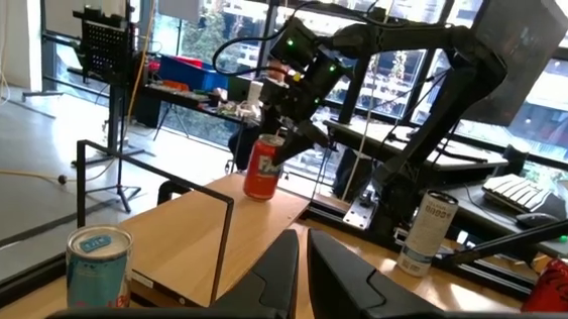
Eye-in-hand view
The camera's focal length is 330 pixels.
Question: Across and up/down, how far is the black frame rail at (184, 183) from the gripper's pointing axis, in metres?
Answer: left by 0.10 metres / down by 0.05 metres

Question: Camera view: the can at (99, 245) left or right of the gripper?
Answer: left

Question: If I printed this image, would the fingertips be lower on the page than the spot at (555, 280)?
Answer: no

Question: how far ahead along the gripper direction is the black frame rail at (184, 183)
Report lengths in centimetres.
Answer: about 21 centimetres

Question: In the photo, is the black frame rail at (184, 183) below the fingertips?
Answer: no

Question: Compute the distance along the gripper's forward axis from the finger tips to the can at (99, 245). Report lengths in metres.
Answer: about 0.14 metres

